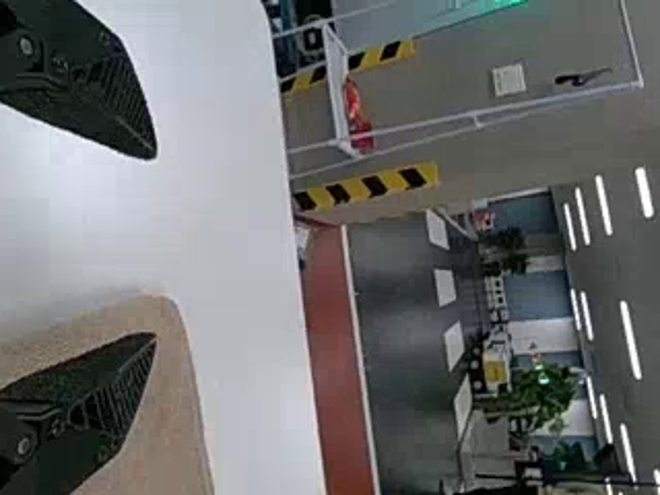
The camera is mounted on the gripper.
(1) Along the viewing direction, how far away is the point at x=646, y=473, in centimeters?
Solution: Around 758 centimeters.
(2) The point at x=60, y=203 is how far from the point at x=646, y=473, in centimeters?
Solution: I get 993 centimeters.
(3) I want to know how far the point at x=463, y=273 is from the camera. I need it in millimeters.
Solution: Somewhere near 9781 millimeters.
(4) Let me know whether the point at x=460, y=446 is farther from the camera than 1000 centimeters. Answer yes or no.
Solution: no
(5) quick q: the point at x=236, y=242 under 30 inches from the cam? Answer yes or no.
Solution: yes
